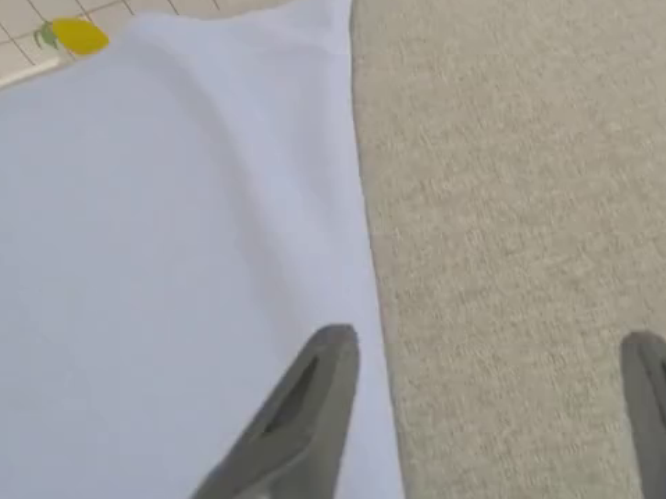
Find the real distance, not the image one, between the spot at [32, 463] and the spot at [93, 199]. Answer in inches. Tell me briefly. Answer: ~4.5 in
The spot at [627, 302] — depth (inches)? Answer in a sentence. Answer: The depth is 7.2 in.
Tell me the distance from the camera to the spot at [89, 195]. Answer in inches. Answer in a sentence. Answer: The depth is 11.8 in.
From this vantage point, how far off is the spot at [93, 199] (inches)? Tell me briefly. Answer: Depth: 11.7 in.
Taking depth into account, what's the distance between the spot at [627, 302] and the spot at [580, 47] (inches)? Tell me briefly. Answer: 4.9 in
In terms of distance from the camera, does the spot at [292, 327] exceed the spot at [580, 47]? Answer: Nope
